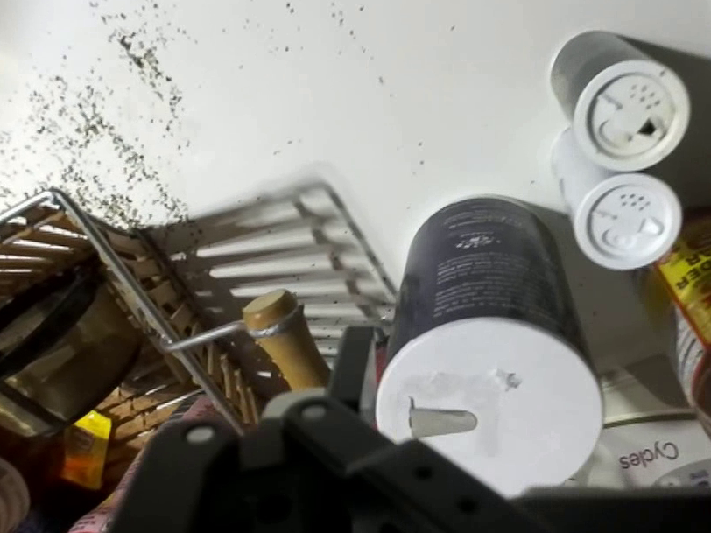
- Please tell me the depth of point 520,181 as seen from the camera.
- The depth is 32.8cm.
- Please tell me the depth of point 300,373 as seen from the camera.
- The depth is 25.0cm.
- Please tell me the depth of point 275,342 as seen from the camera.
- The depth is 24.4cm.
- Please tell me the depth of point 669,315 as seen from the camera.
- The depth is 26.9cm.
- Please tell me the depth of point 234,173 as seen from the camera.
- The depth is 35.5cm.
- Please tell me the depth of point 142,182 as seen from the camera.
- The depth is 36.7cm.
